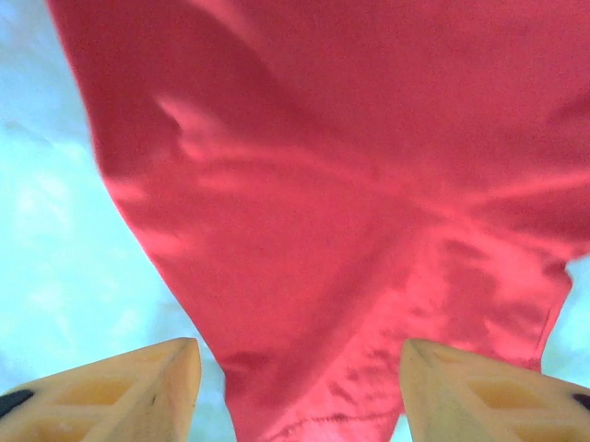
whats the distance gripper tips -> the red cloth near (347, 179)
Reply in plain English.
Measured at the fingertips, my distance to the red cloth is 8.4 centimeters.
